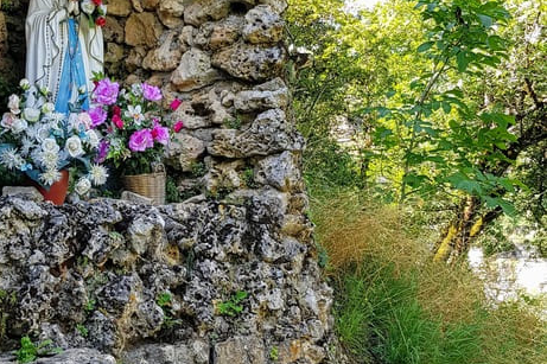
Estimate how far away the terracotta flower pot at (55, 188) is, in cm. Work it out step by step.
Edges: (63, 170), (63, 204)
Physical size ≈ 18.9 cm
Size in the image = 204 − 170 = 34 px
Focal length ≈ 740 px
Depth = focal length × physical size ÷ size in the image = 740 × 18.9 ÷ 34 = 411.4 cm
